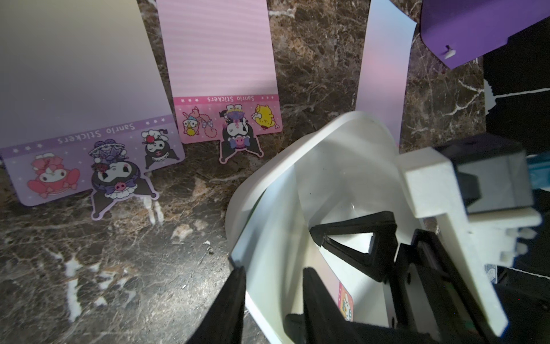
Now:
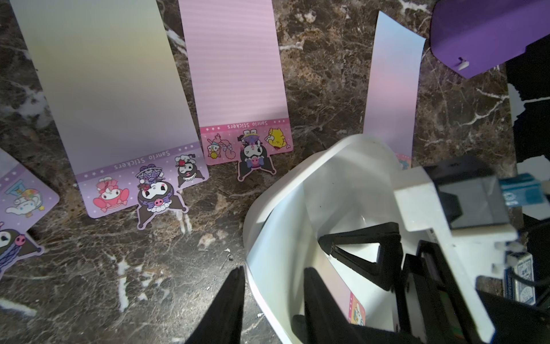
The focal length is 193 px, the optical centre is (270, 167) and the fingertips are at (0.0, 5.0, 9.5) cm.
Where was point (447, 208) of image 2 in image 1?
[465, 191]
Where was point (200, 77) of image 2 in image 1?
[173, 36]
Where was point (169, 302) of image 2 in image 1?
[135, 305]
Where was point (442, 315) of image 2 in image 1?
[452, 309]
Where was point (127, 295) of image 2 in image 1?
[79, 301]
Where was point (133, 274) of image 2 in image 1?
[86, 275]
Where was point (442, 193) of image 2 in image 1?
[461, 173]
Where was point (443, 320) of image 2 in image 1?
[455, 315]
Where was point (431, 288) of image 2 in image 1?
[437, 279]
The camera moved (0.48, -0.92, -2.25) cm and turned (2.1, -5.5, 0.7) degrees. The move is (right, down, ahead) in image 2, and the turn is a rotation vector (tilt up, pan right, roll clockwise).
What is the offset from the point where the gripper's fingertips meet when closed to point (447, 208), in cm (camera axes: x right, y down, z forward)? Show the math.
In image 1: (465, 191)
Lens distortion: small
Corrected for the turn = (465, 191) rotated by (-2.1, 5.5, -0.7) degrees = (508, 199)
Shift in x = 508 - 447 = 61 px
Pixels from centre = 508 - 270 = 238 px
Depth = (focal length × move right - pixels from centre × move ahead) / shift = (193 × 0.48 - 238 × (-2.25)) / 61 = (92.64 - (-535.5)) / 61 = 628.14 / 61 = 10.3 cm
Right of the camera = (x - centre x) × depth / focal length = (447 - 270) × 10.3 / 193 = 9.4 cm
Down from the camera = (y - centre y) × depth / focal length = (208 - 167) × 10.3 / 193 = 2.2 cm
Offset = (right, down, depth) - fingertips = (9.4, 2.2, 10.3) - (0.0, 5.0, 9.5) = (9.4, -2.8, 0.8) cm
Between the fingers? no
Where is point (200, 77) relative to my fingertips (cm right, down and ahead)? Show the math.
In image 1: (173, 36)
Lens distortion: small
Corrected for the turn = (173, 36) rotated by (-2.1, 5.5, -0.7) degrees = (196, 52)
Shift in y = 52 - 77 = -25 px
Pixels from centre = 52 - 167 = -115 px
Depth = (focal length × move down - pixels from centre × move ahead) / shift = (193 × (-0.92) - (-115) × (-2.25)) / (-25) = (-177.56 - 258.75) / (-25) = -436.31 / (-25) = 17.5 cm
Right of the camera ≈ -6.3 cm
Down from the camera ≈ -7.6 cm
Offset = (right, down, depth) - fingertips = (-6.3, -7.6, 17.5) - (0.0, 5.0, 9.5) = (-6.3, -12.6, 8.0) cm
Between the fingers? no
